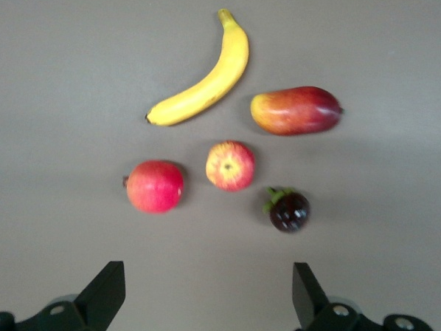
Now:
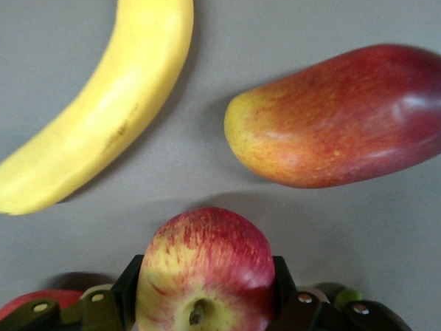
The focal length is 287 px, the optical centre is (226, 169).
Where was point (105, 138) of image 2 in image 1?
[206, 100]
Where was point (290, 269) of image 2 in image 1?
[265, 176]
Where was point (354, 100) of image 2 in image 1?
[297, 103]
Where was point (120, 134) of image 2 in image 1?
[212, 99]
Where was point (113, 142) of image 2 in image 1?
[208, 102]
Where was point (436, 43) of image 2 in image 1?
[342, 90]
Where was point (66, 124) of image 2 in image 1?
[192, 92]
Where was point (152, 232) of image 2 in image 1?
[207, 147]
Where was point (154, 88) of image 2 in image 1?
[228, 85]
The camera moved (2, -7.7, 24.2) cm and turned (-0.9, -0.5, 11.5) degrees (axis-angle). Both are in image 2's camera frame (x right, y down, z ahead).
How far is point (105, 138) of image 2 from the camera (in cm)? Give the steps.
Match in image 1: (206, 100)
Lens distortion: small
With the camera's turn undone = (206, 100) rotated by (0.9, 0.5, -11.5) degrees = (195, 100)
Parallax in x = 195 - 105 = 90 px
Pixels from centre = 195 - 226 = -31 px
Depth = (focal length * move right - pixels from centre * move ahead) / parallax = (287 * 2 - (-31) * 24.2) / 90 = (574 - (-750.2)) / 90 = 1324.2 / 90 = 14.7 cm
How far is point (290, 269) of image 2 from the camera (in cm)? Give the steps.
Match in image 1: (265, 176)
Lens distortion: small
With the camera's turn undone = (265, 176) rotated by (0.9, 0.5, -11.5) degrees = (268, 163)
Parallax in y = 163 - 269 = -106 px
Pixels from centre = 163 - 169 = -6 px
Depth = (focal length * move down - pixels from centre * move ahead) / parallax = (287 * (-7.7) - (-6) * 24.2) / (-106) = (-2209.9 - (-145.2)) / (-106) = -2064.7 / (-106) = 19.5 cm
